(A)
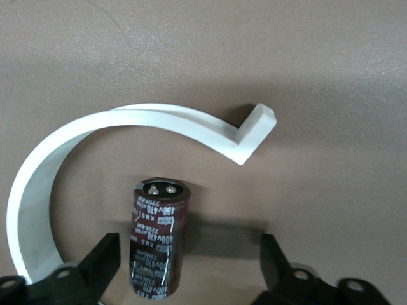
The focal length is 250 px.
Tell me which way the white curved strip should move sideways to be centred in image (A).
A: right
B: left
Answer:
A: right
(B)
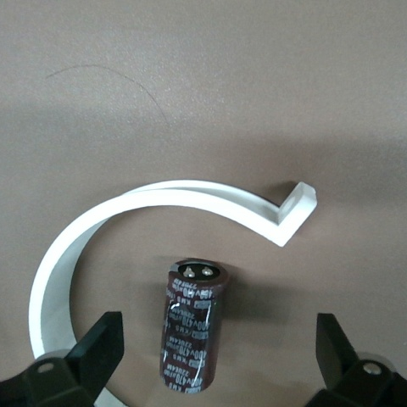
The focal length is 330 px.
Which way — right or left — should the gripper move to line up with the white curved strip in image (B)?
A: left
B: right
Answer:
B: right
